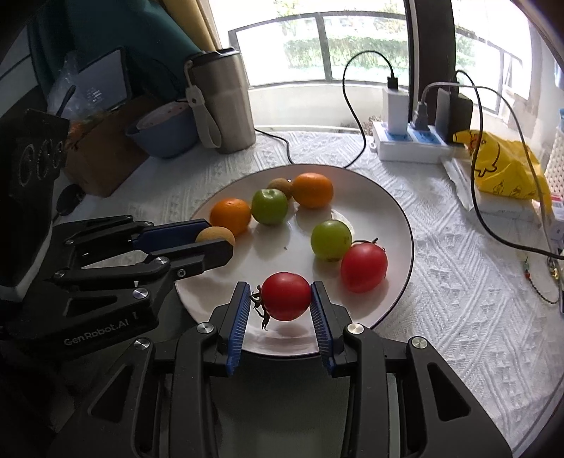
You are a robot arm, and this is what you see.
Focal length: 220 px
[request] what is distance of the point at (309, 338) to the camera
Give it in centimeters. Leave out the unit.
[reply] 11.3
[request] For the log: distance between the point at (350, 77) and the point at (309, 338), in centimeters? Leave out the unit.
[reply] 186.9
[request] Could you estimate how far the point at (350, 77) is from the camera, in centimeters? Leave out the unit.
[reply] 134.8
